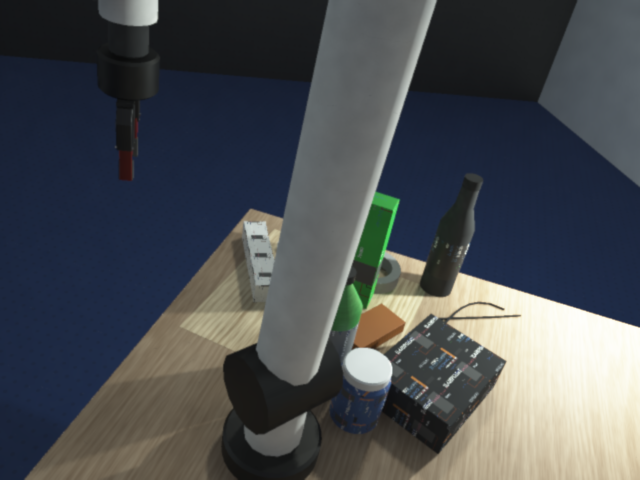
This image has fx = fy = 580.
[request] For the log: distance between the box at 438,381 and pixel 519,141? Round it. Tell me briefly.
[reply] Straight-line distance, the box at 438,381 to pixel 519,141: 11 feet.
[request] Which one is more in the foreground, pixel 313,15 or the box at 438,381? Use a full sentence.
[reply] Comparing pixel 313,15 and the box at 438,381, the smaller distance from the camera belongs to the box at 438,381.
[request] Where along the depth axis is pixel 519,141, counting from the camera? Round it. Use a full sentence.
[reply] The camera's distance to pixel 519,141 comes out to 13 feet.
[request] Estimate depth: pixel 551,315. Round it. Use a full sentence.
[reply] Seen from the camera, pixel 551,315 lies at a depth of 3 feet.
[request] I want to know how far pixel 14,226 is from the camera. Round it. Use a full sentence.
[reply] The distance between the lens and pixel 14,226 is 7 feet.
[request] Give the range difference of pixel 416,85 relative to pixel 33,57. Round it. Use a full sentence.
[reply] Behind pixel 33,57, at a greater camera distance, sits pixel 416,85, by 2 feet.
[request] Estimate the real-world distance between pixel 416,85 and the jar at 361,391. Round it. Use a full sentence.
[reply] From pixel 416,85 to the jar at 361,391 it is 13 feet.
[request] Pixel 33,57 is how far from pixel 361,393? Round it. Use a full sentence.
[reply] As the crow flies, pixel 361,393 to pixel 33,57 is 12 feet.
